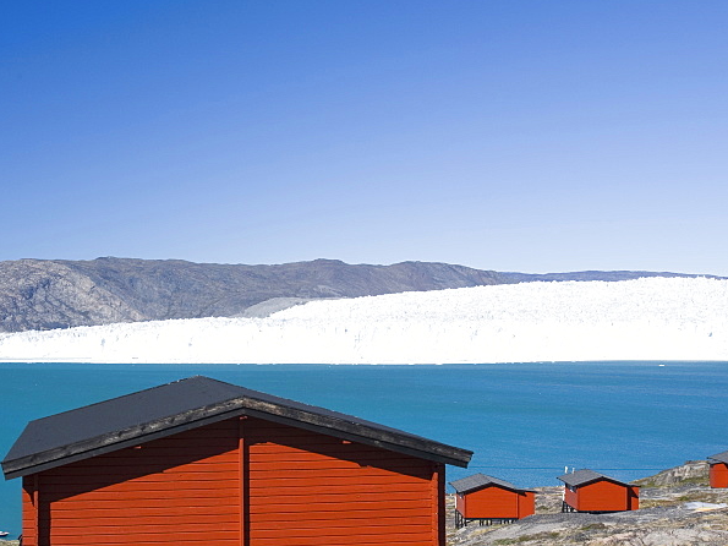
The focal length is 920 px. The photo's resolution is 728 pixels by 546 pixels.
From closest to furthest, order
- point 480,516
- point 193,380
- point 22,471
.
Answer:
point 22,471 → point 193,380 → point 480,516

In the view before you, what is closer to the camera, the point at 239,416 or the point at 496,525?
the point at 239,416

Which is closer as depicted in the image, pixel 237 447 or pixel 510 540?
pixel 237 447

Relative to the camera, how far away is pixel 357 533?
468 inches

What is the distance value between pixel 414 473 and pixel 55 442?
473 cm

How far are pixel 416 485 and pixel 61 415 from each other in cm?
697

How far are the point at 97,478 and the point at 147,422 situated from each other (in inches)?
39.0

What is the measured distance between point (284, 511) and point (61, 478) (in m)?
2.88

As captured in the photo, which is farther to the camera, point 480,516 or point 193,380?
point 480,516

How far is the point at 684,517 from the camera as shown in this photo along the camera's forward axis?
27.5 meters

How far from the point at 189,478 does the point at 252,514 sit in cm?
96

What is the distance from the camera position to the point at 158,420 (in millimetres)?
11234

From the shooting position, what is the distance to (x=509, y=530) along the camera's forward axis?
94.0 ft

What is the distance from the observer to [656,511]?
95.4ft

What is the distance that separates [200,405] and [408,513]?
3.10m

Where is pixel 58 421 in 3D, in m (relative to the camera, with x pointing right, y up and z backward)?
(-5.06, -2.47, -14.69)

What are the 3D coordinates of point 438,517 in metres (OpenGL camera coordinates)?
(0.98, -3.26, -12.18)

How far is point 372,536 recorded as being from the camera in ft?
39.2

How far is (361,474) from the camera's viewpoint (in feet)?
39.3

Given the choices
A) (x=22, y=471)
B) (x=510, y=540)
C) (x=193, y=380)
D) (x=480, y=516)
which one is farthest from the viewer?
(x=480, y=516)

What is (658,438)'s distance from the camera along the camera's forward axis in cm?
6623

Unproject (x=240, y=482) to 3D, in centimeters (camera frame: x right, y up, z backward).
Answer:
(-158, -270, -1156)

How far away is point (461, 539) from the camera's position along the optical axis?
29.6 meters
